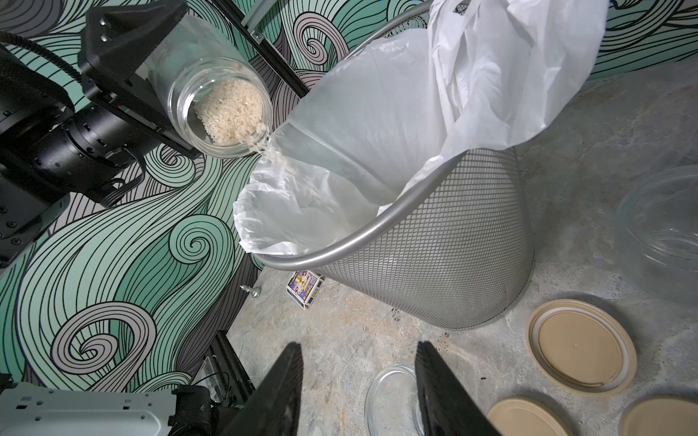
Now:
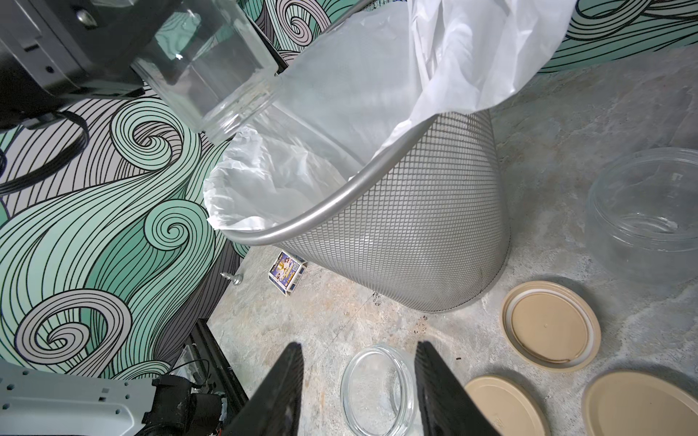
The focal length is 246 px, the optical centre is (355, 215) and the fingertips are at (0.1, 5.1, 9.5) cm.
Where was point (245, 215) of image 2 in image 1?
[275, 238]
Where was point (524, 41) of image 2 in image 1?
[552, 78]
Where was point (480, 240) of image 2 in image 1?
[504, 259]
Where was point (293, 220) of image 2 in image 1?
[326, 249]
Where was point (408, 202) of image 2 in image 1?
[436, 228]
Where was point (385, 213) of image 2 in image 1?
[414, 239]
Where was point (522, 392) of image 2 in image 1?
[553, 416]
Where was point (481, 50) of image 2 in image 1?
[510, 86]
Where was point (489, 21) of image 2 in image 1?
[516, 57]
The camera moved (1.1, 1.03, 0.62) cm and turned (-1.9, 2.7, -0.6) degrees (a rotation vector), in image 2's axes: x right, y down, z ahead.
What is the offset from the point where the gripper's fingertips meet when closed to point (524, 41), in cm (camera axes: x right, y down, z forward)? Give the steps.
Match in image 1: (552, 78)
Lens distortion: small
With the camera's turn undone = (552, 78) rotated by (1.9, -2.7, 0.6) degrees = (538, 74)
Disparity in y = 74 - 41 = 33 px
Pixels from centre = 74 - 215 = -141 px
Depth = (focal length * move down - pixels from centre * move ahead) / disparity = (246 * 1.03 - (-141) * 0.62) / 33 = (253.38 - (-87.42)) / 33 = 340.8 / 33 = 10.3 cm
Right of the camera ≈ 7.1 cm
Down from the camera ≈ -6.8 cm
Offset = (right, down, depth) - fingertips = (7.1, -6.8, 10.3) - (0.1, 5.1, 9.5) = (7.0, -11.9, 0.8) cm
Would the fingertips close on that exact spot? no
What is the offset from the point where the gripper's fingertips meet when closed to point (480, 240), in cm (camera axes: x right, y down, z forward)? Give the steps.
Match in image 1: (504, 259)
Lens distortion: small, but non-square pixels can throw off triangulation
Depth ≈ 23.0 cm
Right of the camera = (x - centre x) * depth / focal length = (480 - 355) * 23.0 / 246 = 11.7 cm
Down from the camera = (y - centre y) * depth / focal length = (240 - 215) * 23.0 / 246 = 2.3 cm
Offset = (right, down, depth) - fingertips = (11.7, 2.3, 23.0) - (0.1, 5.1, 9.5) = (11.6, -2.8, 13.5) cm
Would the fingertips close on that exact spot? no
